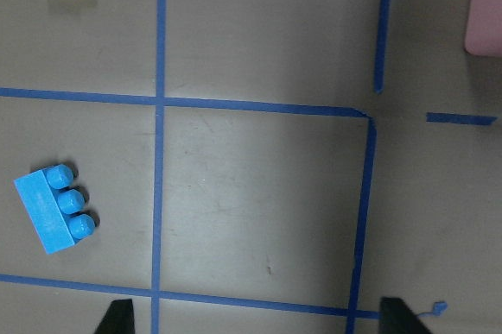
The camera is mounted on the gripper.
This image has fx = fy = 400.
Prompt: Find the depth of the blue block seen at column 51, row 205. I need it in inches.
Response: approx. 18.0 inches

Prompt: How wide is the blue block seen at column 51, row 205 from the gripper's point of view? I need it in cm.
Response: approx. 6.2 centimetres

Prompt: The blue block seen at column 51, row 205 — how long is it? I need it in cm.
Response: approx. 9.3 centimetres

